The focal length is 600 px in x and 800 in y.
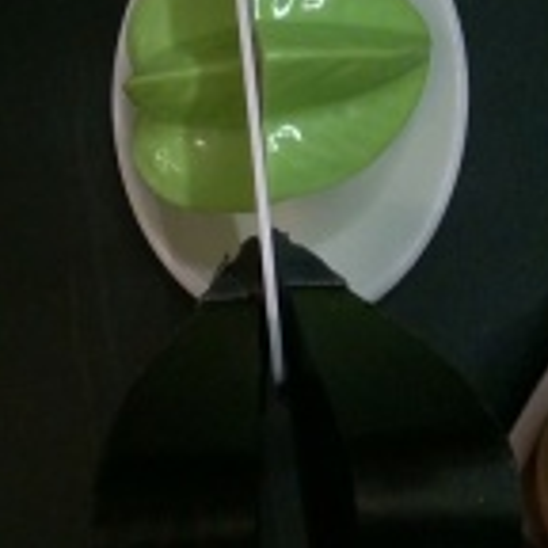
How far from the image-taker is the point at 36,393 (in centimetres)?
19.2

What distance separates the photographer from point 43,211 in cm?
19.3

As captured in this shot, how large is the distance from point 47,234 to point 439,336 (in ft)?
0.422

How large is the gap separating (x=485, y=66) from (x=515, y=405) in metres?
0.081

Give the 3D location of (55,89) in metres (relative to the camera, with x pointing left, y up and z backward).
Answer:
(0.073, 0.046, -0.193)

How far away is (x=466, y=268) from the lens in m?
0.193

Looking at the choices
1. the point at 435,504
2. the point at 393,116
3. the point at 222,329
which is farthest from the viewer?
the point at 393,116

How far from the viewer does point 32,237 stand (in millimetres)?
193

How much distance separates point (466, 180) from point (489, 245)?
0.017 meters

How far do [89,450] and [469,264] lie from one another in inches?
5.09

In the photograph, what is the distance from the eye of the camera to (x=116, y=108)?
189 mm

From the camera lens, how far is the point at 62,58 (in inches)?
7.62

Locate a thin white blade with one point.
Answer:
(253,85)

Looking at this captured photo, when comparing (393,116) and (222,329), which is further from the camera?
(393,116)

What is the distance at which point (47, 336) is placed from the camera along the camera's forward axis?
0.192 m

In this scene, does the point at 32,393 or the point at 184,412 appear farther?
the point at 32,393

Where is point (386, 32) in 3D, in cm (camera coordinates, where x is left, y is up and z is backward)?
(-2.9, 4.7, -15.4)

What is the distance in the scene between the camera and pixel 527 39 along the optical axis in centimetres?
19.4
